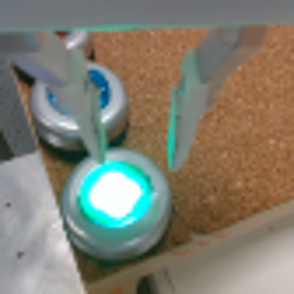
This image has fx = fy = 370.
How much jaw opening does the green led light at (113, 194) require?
41mm or so.

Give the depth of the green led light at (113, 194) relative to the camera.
I'd estimate 214mm.

